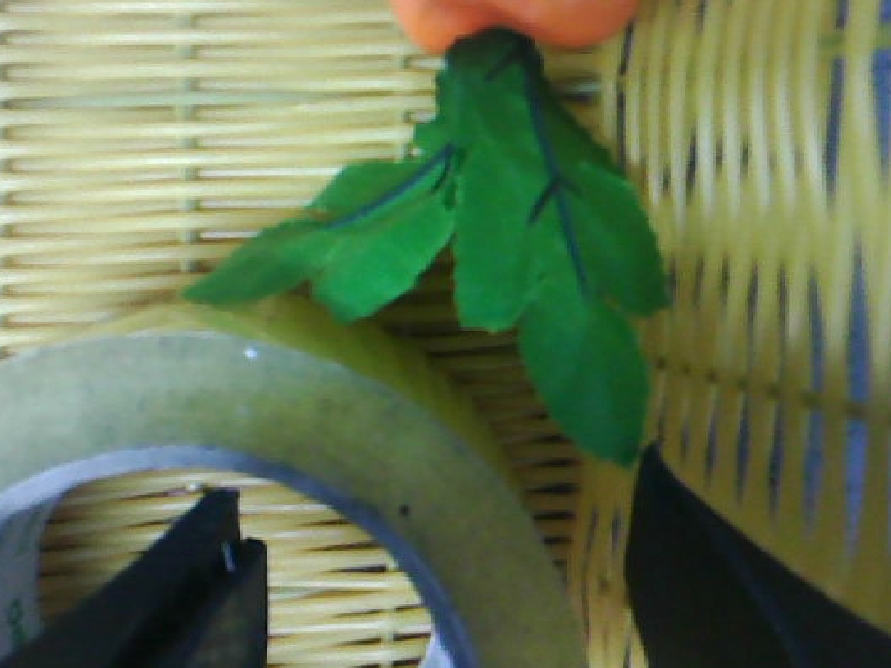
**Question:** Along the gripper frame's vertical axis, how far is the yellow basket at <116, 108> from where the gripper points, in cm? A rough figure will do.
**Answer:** up: 5 centimeters

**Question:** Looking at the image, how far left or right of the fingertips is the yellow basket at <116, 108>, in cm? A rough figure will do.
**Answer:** left: 6 centimeters

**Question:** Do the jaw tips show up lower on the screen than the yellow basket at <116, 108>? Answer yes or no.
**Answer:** yes

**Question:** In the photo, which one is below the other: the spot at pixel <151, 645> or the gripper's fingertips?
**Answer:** the spot at pixel <151, 645>

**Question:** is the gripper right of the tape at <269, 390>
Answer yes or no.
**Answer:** yes

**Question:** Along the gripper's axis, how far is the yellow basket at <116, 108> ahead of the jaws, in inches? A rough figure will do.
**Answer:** 2 inches

